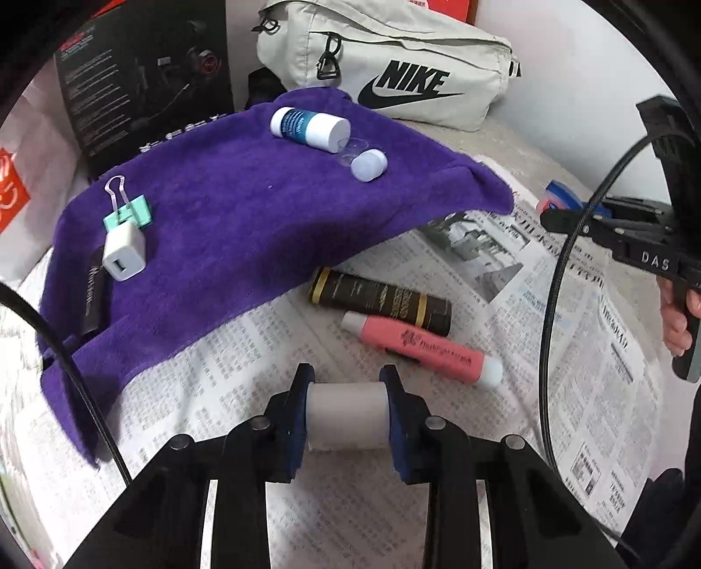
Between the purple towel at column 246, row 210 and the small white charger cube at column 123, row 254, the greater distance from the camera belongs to the purple towel.
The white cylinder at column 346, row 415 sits 9.3 cm from the camera.
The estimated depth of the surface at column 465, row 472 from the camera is 5.5 cm.
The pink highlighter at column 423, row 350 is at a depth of 12.6 cm.
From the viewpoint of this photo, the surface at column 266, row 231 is 16.8 cm away.
